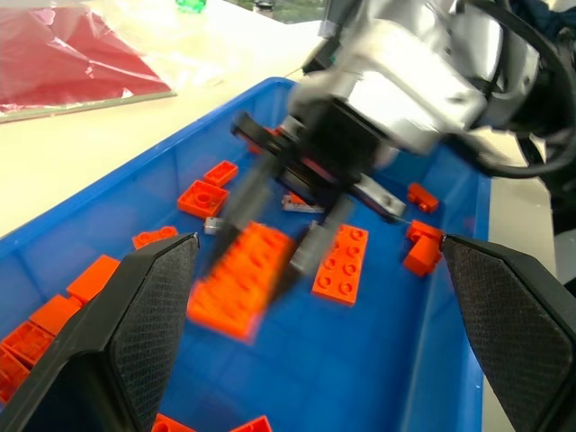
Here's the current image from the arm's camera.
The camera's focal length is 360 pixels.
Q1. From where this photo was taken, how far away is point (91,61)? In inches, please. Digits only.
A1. 16.1

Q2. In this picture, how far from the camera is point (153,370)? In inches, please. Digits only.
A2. 2.8

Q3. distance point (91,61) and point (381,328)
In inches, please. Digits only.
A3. 16.7

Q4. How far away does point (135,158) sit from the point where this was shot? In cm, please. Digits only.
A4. 23.4

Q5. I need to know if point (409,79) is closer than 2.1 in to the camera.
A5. No

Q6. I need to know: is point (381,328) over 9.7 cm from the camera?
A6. Yes

